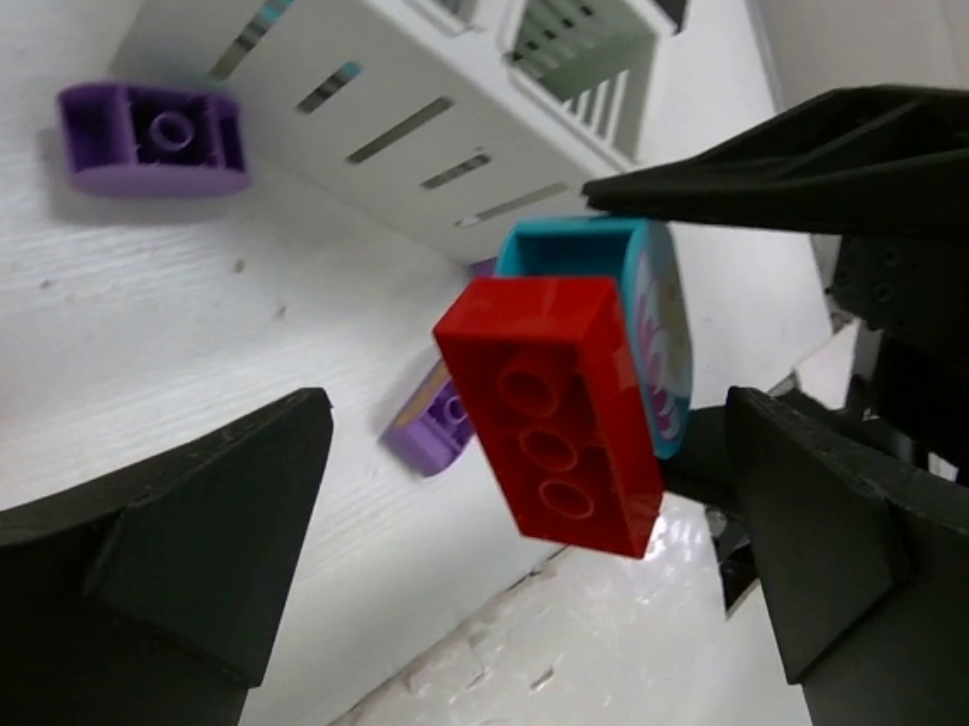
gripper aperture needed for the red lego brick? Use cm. 3.4 cm.
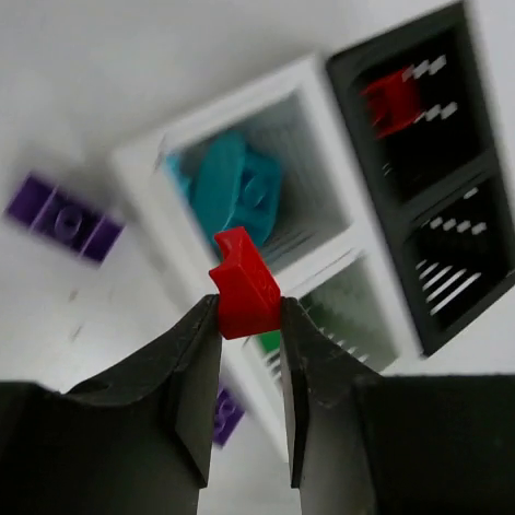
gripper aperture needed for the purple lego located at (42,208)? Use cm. 2.7 cm.
